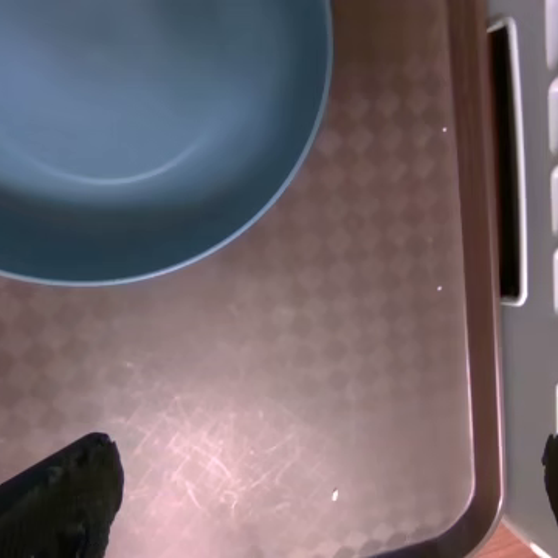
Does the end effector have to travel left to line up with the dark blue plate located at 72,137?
yes
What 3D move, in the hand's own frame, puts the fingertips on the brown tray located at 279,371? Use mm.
It's 27 millimetres left, 97 millimetres down and 159 millimetres forward in the gripper's frame.
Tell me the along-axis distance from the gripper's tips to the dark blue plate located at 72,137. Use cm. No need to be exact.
About 17 centimetres, forward only.
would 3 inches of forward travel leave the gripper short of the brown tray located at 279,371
yes
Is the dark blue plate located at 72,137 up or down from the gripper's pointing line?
Shift up.
